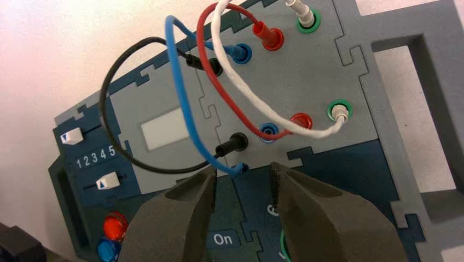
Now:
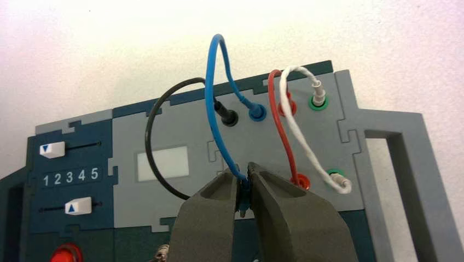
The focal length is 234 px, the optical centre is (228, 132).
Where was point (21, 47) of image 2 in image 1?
[27, 43]
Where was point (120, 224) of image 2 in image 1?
[145, 191]
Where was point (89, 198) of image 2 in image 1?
[114, 173]
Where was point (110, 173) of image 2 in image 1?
[124, 148]
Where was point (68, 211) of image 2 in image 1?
[100, 187]
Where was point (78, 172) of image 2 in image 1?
[99, 151]
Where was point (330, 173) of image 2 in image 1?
[332, 106]
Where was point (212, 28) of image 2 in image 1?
out of view
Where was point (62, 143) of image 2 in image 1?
[77, 129]
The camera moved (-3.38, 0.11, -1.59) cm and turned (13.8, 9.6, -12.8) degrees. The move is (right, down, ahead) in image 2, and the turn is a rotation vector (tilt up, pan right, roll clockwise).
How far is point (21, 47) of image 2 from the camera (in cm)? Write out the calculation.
In image 1: (27, 43)
Lens distortion: small
Without the rotation = (27, 43) rotated by (-13.8, -9.6, 12.8) degrees = (-7, 45)
Disparity in x = -7 − 21 = -28 px
Pixels from centre = -7 − 228 = -235 px
Depth = (focal length × move right − pixels from centre × move ahead) / disparity = (234 × (-3.38) − (-235) × (-1.59)) / (-28) = (-790.92 − 373.65) / (-28) = -1164.57 / (-28) = 41.6 cm
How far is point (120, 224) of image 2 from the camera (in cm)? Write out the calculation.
In image 1: (145, 191)
Lens distortion: small
Without the rotation = (145, 191) rotated by (-13.8, -9.6, 12.8) degrees = (67, 235)
Disparity in x = 67 − 120 = -53 px
Pixels from centre = 67 − 228 = -161 px
Depth = (focal length × move right − pixels from centre × move ahead) / disparity = (234 × (-3.38) − (-161) × (-1.59)) / (-53) = (-790.92 − 255.99) / (-53) = -1046.91 / (-53) = 19.8 cm
